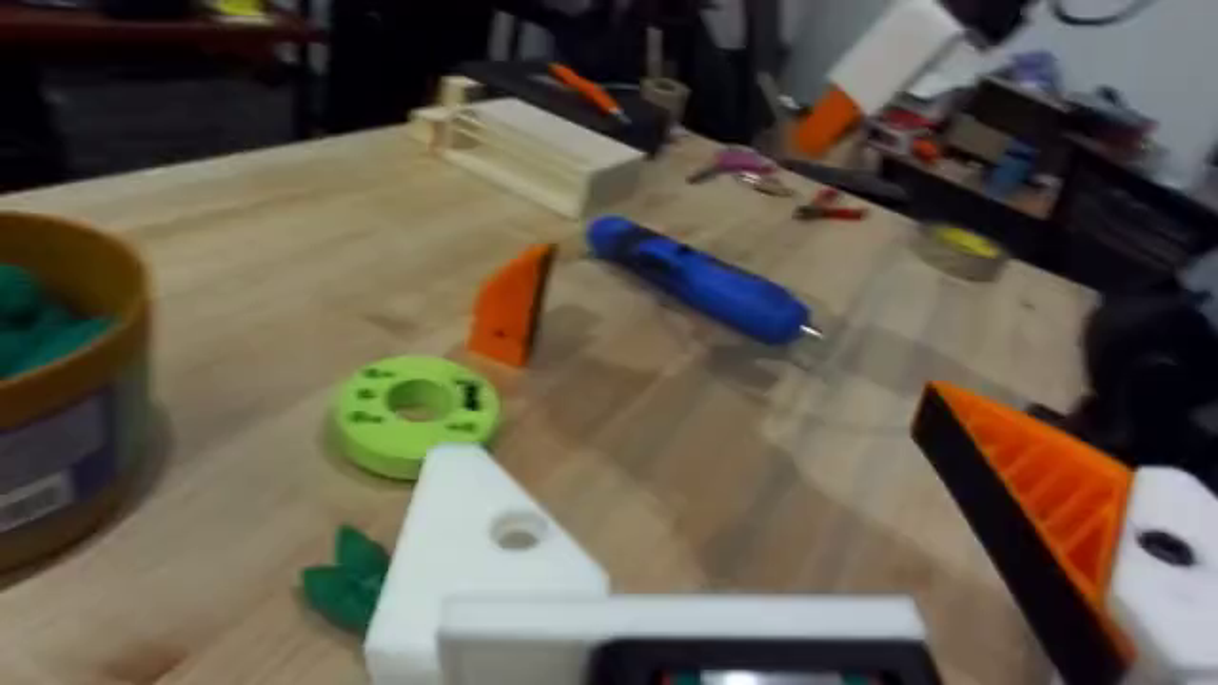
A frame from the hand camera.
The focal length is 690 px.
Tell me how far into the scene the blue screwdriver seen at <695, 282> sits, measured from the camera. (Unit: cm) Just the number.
56.0
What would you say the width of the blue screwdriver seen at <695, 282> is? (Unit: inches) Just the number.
1.8
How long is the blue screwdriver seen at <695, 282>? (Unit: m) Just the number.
0.214
